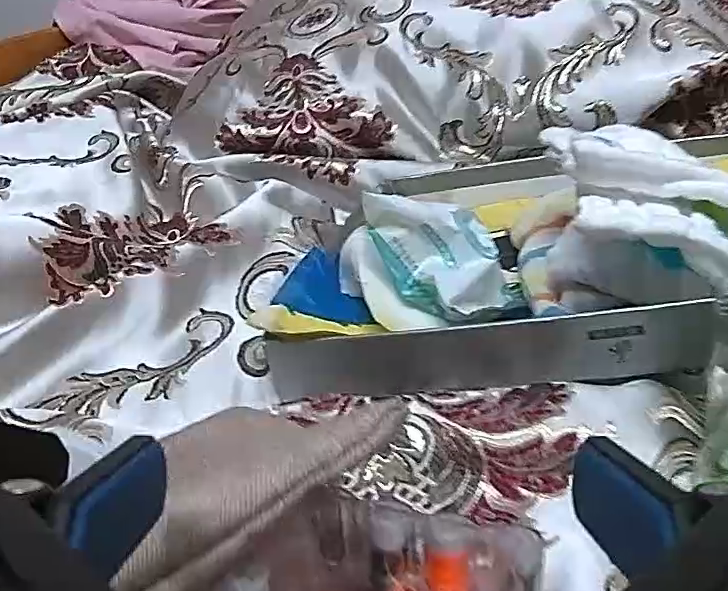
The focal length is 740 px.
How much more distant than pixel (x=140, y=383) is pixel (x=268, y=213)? 12.0 cm
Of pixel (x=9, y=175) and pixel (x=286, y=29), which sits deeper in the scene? pixel (x=286, y=29)
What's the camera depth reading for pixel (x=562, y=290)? 36.8 cm
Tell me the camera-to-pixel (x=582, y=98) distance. 55.2 cm
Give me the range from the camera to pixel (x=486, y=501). 27.4 cm
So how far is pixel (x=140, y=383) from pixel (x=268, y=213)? 16.6 cm
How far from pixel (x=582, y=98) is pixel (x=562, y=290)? 24.8 cm
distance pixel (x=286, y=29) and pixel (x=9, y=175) 31.8 cm
